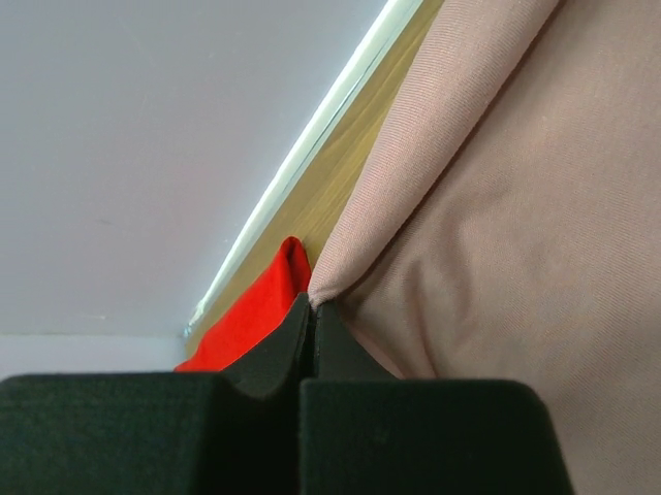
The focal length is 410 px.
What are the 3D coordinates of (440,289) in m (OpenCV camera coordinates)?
(0.042, 0.014, 0.157)

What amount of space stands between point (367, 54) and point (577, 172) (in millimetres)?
193

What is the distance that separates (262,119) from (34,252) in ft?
0.827

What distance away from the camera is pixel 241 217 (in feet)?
1.360

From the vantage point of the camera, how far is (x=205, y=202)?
0.385m

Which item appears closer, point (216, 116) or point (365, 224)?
point (365, 224)

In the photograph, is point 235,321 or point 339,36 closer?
point 339,36

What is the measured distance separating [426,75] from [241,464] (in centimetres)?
14.0

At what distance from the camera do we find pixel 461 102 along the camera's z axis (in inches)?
5.67

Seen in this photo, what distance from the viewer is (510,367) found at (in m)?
0.142

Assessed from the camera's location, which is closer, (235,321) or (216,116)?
(216,116)

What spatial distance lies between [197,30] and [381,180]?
192 millimetres

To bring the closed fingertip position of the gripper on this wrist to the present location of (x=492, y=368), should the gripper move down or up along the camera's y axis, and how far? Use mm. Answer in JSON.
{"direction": "down", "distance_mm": 24}

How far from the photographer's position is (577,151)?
0.140 meters

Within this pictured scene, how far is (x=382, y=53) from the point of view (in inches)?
10.58

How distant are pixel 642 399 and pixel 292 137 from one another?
0.980ft

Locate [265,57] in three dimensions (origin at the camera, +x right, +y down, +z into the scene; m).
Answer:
(-0.048, -0.138, 0.284)

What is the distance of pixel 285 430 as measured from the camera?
0.050 metres

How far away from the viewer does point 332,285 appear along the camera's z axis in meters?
0.141

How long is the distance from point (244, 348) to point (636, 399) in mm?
268

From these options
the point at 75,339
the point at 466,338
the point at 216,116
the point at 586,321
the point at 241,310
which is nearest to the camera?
the point at 586,321

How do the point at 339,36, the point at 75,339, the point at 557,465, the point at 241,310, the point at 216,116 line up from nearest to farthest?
the point at 557,465 < the point at 339,36 < the point at 216,116 < the point at 241,310 < the point at 75,339

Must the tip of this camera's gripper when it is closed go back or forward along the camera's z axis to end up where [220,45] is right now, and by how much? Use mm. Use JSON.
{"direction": "forward", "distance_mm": 120}

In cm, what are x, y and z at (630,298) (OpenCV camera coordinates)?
(9.1, 1.4, 12.2)

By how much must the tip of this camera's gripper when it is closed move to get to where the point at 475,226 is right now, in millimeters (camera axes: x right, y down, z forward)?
(62, -29, 8)

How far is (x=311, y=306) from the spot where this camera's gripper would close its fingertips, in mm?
21

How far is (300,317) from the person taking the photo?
11.7cm
